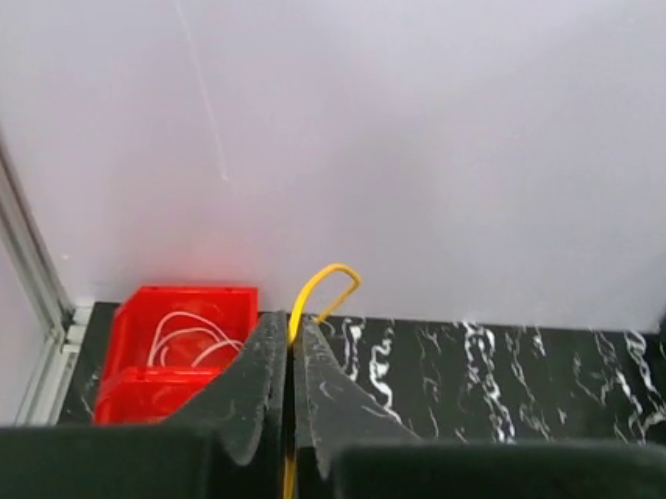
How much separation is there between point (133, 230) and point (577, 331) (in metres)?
0.59

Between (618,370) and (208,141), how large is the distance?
58.8 cm

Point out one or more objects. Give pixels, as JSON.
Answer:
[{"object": "thin yellow cable", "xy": [300, 303]}]

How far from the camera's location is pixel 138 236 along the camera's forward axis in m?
0.69

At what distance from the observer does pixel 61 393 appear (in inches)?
27.97

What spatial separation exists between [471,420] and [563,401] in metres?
0.12

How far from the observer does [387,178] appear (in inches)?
24.87

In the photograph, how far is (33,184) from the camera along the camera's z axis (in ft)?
2.08

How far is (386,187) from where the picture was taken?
2.104 ft

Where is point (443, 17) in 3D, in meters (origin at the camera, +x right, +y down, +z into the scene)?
(0.090, -0.190, 0.503)

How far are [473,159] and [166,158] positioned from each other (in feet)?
1.01

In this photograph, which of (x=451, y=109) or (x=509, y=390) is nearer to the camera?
(x=451, y=109)

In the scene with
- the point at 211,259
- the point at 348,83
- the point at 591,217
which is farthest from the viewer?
the point at 211,259

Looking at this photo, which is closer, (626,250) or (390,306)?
(626,250)

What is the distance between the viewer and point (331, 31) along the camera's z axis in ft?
1.67

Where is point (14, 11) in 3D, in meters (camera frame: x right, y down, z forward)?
(-0.265, -0.198, 0.491)

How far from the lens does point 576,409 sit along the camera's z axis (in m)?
0.75

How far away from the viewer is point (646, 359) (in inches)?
31.78
